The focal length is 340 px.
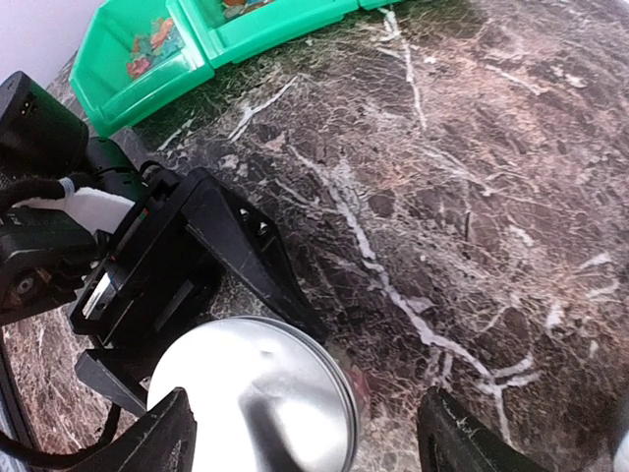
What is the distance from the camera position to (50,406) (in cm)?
22.1

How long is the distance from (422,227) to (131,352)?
7.07 inches

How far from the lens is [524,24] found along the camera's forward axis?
19.1 cm

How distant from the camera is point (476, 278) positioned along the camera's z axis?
158 millimetres

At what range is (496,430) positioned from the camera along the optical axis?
0.130m

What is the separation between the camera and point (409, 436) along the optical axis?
14.4 centimetres

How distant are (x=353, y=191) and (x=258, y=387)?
0.125m

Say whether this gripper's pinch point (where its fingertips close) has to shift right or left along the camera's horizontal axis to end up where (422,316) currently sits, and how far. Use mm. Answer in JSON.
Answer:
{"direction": "right", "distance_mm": 59}

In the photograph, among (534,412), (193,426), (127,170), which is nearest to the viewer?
(193,426)

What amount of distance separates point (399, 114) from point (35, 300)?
0.704 feet

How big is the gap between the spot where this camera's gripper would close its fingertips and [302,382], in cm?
1.1

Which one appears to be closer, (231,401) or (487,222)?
(231,401)

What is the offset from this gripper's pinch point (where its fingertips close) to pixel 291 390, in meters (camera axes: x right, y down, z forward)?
(-0.005, -0.001, 0.010)

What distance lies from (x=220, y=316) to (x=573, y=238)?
0.210m

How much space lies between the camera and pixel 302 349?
10.8 cm

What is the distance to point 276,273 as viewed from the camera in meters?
0.134

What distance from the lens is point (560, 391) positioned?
0.409 feet

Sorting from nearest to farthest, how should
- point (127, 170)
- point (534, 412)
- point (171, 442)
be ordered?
point (171, 442) < point (534, 412) < point (127, 170)

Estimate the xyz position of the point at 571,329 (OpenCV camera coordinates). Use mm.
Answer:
(138, 48, 132)

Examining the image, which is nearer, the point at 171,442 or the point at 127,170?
the point at 171,442

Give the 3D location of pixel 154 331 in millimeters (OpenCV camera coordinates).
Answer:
(-90, 57, 182)

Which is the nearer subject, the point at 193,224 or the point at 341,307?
the point at 193,224

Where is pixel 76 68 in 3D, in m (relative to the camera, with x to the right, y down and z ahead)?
(-0.202, -0.149, 0.224)

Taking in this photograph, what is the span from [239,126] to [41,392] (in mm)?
307

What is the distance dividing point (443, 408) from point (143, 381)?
6.53 inches

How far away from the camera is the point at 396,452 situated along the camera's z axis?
0.468 ft

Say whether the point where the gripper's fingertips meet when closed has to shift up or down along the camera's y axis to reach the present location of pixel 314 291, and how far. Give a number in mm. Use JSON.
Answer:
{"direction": "up", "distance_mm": 22}
